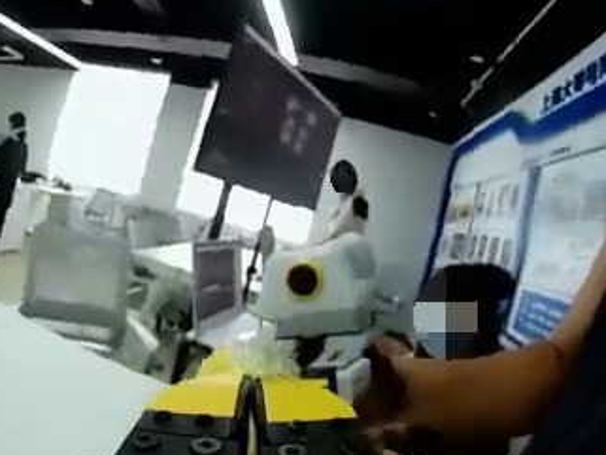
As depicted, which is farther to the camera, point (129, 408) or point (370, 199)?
point (370, 199)

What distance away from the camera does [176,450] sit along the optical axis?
67 millimetres

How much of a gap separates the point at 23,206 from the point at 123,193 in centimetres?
145.1

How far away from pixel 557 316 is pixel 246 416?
205.3cm

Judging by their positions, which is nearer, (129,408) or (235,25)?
(129,408)

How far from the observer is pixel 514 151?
2746mm

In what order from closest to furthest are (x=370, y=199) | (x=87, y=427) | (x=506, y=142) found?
1. (x=87, y=427)
2. (x=506, y=142)
3. (x=370, y=199)

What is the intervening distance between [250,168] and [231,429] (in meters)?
0.897

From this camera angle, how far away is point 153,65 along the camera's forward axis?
4.725 meters

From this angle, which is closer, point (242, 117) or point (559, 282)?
point (242, 117)

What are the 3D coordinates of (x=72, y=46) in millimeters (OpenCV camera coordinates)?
(-3044, -2391, 4284)

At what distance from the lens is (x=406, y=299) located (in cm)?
427.5

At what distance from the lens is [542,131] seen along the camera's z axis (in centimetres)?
231.8

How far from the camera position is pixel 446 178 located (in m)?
4.575

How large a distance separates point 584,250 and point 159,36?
14.265 feet

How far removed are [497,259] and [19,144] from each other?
3920 mm

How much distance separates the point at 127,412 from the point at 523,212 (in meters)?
2.500

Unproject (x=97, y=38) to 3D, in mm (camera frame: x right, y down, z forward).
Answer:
(-2416, -2225, 3902)

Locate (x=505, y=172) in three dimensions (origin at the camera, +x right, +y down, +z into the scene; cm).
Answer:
(161.1, -38.9, 285.8)

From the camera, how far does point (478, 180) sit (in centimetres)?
342.8

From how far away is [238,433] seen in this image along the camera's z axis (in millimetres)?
81

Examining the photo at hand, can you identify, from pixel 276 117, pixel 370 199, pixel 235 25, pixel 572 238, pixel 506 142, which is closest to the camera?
pixel 276 117

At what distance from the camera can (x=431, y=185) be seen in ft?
15.045
